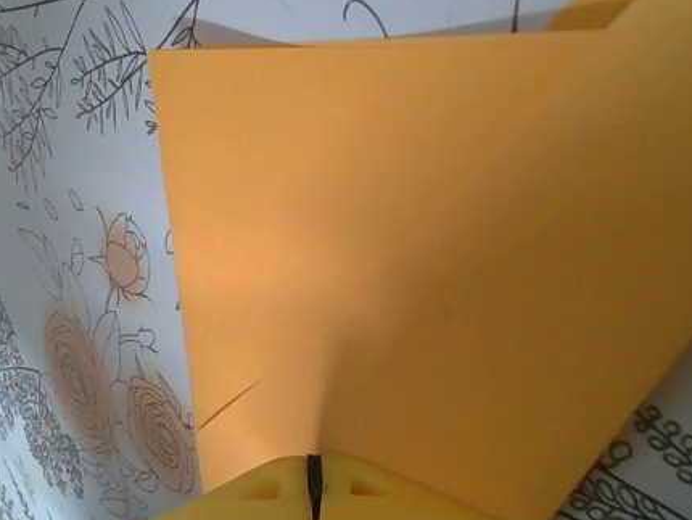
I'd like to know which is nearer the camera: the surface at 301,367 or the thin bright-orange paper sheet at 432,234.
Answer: the thin bright-orange paper sheet at 432,234
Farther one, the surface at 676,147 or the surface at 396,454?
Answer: the surface at 396,454
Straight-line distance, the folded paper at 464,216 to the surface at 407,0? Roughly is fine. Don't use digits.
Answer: two centimetres
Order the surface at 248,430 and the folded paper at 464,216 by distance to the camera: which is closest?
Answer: the folded paper at 464,216
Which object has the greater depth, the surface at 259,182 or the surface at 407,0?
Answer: the surface at 259,182
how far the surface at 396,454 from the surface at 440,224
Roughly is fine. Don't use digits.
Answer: three centimetres
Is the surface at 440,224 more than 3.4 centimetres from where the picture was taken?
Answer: yes
